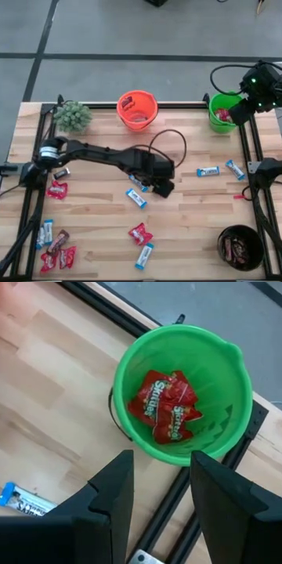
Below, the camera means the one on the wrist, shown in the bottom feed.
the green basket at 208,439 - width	7 in
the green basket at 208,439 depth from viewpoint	13 in
